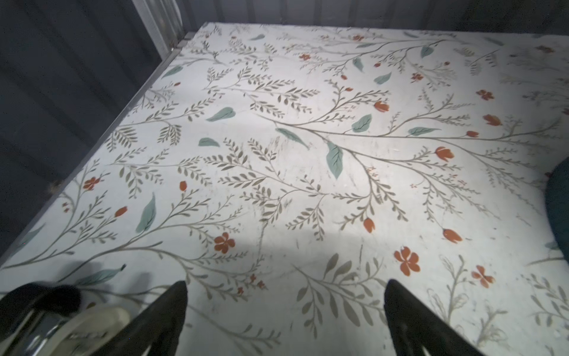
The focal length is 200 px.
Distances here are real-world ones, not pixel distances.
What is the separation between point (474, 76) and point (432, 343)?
11.77 inches

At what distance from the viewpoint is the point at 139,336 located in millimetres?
65

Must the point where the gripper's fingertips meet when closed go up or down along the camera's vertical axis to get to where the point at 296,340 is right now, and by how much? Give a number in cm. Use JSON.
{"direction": "down", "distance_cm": 3.7}

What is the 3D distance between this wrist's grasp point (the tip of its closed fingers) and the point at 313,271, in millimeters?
45

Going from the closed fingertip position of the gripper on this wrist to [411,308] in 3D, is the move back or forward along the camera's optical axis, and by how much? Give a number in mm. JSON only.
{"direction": "back", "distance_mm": 19}

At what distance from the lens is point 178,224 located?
15.5 cm

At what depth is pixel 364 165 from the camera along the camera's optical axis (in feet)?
0.58

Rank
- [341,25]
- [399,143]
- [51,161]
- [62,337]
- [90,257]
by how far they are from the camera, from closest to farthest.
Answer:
[62,337] → [90,257] → [399,143] → [51,161] → [341,25]

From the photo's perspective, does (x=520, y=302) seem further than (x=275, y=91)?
No

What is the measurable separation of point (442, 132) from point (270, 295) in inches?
8.17

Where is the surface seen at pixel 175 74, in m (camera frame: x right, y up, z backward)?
(-0.146, 0.130, -0.267)

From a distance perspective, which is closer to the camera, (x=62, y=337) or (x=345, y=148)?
(x=62, y=337)

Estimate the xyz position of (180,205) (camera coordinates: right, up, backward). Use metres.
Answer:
(-0.086, -0.021, -0.164)

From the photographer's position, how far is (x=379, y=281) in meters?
0.13

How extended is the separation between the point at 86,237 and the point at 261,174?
0.14 metres

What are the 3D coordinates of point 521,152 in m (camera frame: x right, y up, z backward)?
(0.212, 0.021, -0.178)

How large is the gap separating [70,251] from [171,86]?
0.626ft

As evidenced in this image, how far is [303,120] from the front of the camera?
0.21 meters

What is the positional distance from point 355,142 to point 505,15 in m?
0.34

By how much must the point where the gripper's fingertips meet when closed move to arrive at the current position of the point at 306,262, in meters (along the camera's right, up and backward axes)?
(0.016, -0.003, -0.043)

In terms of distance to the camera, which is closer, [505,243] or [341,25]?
[505,243]

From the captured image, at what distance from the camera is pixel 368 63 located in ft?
0.86

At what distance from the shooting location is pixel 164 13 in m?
0.35

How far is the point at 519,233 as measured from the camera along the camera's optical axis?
0.14m

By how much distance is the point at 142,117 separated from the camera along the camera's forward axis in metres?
0.22

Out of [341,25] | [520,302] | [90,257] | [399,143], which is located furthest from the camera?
[341,25]

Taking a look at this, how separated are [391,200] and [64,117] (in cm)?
36.5
